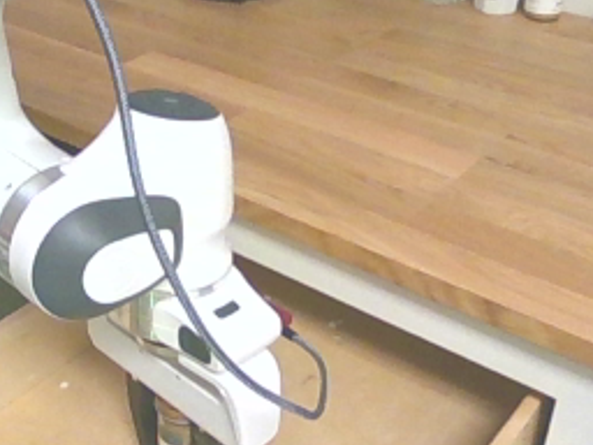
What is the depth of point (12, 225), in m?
0.570
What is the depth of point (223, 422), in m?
0.671
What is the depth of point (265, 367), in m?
0.654
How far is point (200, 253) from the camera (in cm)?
64.0
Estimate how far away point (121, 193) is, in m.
0.569
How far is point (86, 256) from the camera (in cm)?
54.8
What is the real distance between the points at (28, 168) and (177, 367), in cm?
20.3
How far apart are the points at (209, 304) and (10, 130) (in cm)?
18.7
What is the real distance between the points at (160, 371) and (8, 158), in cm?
21.7
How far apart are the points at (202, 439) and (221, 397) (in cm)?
6.8
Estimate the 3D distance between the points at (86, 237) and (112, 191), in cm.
3.7
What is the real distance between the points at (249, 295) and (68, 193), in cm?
17.5
